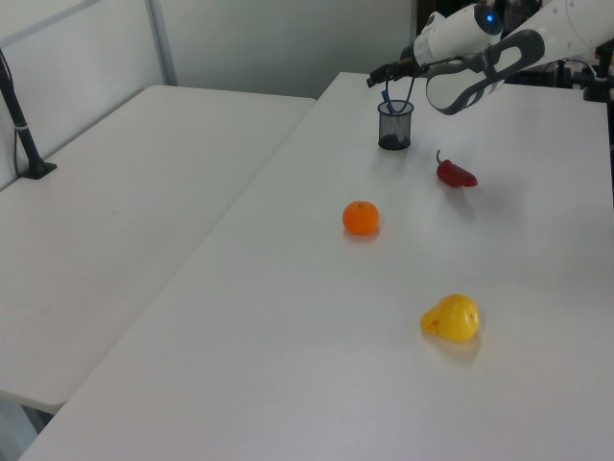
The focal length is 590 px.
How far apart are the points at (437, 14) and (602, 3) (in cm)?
42.4
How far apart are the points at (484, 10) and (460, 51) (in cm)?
8.8
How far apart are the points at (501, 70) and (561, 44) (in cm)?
10.6
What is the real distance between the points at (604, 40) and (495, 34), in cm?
22.3
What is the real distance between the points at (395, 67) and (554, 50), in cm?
40.6
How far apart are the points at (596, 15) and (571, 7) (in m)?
0.046
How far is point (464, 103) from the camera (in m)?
1.136
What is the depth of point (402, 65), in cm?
131.4
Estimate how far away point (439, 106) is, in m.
1.161
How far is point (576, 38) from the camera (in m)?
0.970
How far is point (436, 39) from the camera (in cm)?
120.9
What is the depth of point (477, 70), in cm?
107.9
